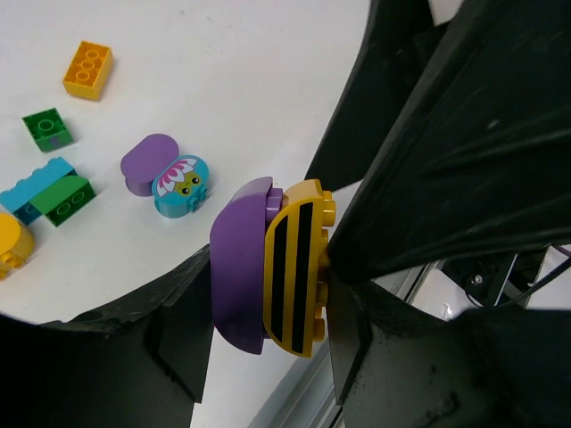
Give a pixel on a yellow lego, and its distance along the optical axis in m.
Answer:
(10, 242), 0.286 m

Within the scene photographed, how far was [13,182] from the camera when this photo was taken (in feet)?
1.098

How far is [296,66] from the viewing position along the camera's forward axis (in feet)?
1.602

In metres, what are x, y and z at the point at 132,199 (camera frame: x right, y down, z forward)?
(-0.156, -0.018, 0.356)

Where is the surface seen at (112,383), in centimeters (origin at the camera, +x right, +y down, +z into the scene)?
(-3.0, 2.9, 6.0)

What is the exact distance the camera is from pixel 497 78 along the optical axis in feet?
0.233

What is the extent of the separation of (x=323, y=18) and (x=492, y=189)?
55.5 centimetres

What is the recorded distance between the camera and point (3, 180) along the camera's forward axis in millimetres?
333

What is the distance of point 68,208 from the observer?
325 mm

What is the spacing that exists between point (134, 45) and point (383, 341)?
49.1cm

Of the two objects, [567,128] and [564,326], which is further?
[567,128]

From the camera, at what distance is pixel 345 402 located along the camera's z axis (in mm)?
94

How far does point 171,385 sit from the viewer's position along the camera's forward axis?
0.086 metres

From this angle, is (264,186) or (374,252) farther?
(264,186)

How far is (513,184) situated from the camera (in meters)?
0.080

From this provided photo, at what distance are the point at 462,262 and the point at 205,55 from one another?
1.355 ft

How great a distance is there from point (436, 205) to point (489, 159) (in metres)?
0.015

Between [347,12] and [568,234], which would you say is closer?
[568,234]
